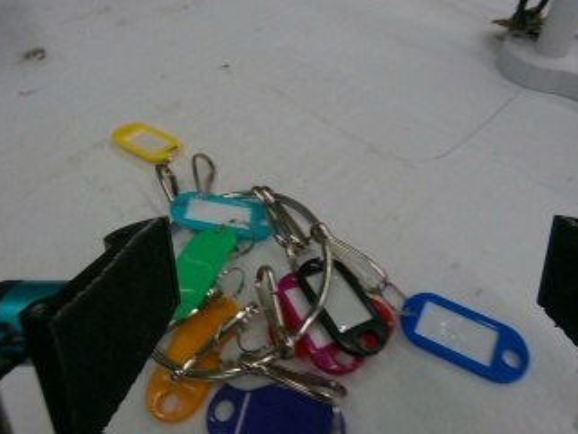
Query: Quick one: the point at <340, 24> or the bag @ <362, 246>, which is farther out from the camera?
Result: Not in frame
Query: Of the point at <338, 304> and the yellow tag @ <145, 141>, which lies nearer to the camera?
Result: point at <338, 304>
